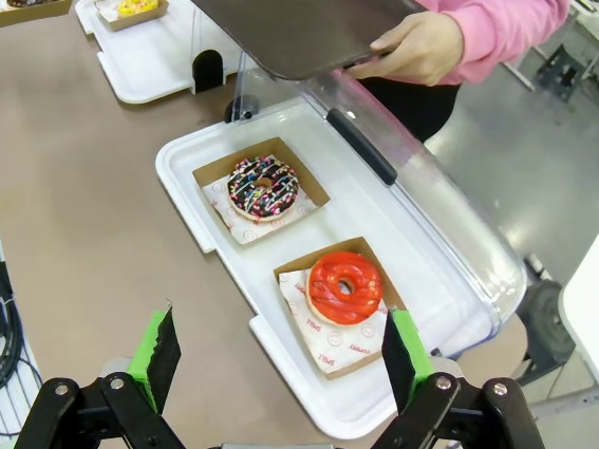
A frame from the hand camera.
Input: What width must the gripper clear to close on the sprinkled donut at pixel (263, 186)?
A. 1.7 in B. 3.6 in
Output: B. 3.6 in
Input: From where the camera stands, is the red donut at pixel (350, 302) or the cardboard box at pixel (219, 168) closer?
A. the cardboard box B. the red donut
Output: B. the red donut
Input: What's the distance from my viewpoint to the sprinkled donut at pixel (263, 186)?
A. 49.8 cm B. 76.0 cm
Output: A. 49.8 cm
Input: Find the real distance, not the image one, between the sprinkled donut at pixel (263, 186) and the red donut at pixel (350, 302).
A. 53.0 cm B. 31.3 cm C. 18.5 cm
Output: C. 18.5 cm
